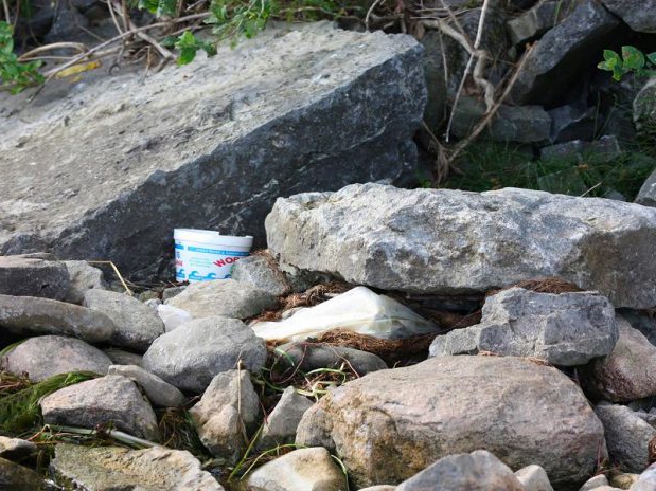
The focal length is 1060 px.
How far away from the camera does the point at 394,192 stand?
13.3ft

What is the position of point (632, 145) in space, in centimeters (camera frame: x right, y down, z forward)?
(163, -54, 569)

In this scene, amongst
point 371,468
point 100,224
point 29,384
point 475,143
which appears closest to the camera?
point 371,468

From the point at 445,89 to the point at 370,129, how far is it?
3.69ft

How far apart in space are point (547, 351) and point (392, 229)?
0.78m

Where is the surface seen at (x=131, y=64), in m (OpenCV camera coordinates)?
(-1.16, -1.08, 6.28)

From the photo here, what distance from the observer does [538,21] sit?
19.5 ft

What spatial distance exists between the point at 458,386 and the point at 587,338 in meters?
0.61

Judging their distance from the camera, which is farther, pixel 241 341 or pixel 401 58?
pixel 401 58

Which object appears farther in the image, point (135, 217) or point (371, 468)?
point (135, 217)

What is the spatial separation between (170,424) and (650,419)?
1.49 metres

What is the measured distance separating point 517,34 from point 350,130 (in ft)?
5.45

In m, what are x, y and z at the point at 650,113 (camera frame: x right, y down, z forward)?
(1.70, -0.70, 5.58)

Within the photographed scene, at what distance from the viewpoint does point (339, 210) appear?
13.6ft

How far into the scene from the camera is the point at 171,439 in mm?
3274

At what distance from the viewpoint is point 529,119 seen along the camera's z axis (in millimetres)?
5826

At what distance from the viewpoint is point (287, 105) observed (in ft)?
15.9

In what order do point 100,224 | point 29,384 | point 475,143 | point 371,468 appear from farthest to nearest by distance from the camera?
point 475,143 > point 100,224 > point 29,384 > point 371,468

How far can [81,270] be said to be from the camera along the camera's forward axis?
4369 millimetres

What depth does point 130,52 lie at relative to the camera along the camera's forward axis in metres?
6.35

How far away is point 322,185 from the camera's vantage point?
16.1 ft

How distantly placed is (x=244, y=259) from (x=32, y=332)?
1170 mm
